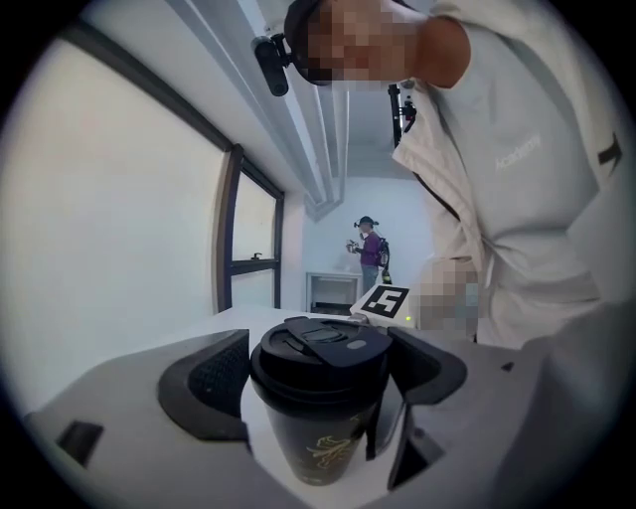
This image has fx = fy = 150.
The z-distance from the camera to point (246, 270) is 1.27 meters.
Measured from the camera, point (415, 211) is 2.48 meters away.
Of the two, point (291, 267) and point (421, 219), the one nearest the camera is point (291, 267).
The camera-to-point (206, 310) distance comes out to 0.83 meters.
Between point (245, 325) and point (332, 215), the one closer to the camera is point (245, 325).
